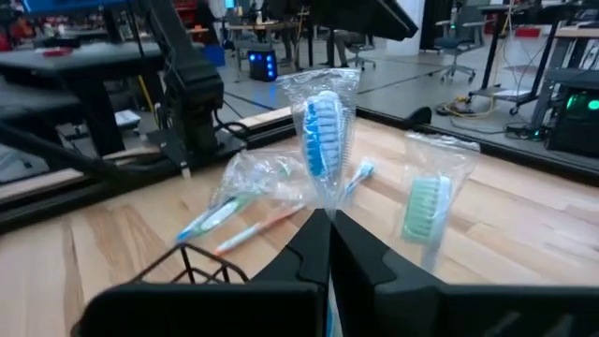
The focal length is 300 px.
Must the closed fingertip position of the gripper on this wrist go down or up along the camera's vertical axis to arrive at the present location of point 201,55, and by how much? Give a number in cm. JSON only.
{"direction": "up", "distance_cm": 19.6}

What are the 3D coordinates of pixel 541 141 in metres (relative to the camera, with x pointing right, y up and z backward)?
(2.113, 0.243, -2.629)

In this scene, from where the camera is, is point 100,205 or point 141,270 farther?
point 100,205

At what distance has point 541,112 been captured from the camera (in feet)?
8.95

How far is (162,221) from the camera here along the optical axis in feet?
1.28

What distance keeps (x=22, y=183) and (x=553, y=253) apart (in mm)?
714

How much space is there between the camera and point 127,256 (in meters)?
0.34

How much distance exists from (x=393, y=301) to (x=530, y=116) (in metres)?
3.96

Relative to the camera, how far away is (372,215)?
38.1 centimetres

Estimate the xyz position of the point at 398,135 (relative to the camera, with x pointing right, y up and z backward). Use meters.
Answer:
(0.196, 0.068, -0.604)

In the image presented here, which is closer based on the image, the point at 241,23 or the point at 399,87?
the point at 399,87

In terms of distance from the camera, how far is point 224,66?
644.0 centimetres

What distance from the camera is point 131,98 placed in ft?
11.60

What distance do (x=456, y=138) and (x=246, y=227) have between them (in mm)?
404

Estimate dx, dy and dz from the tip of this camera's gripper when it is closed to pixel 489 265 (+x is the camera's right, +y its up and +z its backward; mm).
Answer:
(178, -77, -191)

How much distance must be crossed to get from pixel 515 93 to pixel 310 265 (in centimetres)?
427.2

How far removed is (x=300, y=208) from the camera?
0.40 meters

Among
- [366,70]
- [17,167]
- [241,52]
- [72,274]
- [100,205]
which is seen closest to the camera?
[72,274]

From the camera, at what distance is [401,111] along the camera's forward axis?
3495 millimetres

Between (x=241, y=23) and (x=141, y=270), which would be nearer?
(x=141, y=270)

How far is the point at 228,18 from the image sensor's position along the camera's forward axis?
5.61 meters

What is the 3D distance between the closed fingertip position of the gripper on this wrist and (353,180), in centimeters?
35.1

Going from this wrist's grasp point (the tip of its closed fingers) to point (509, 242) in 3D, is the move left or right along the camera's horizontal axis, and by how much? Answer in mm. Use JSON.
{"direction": "right", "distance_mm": 217}

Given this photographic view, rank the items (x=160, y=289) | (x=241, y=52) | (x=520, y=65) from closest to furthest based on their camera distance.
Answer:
(x=160, y=289) → (x=520, y=65) → (x=241, y=52)

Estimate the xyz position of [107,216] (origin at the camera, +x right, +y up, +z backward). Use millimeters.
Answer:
(-260, -64, -407)

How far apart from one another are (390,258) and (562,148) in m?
3.20

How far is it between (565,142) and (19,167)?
4.36 m
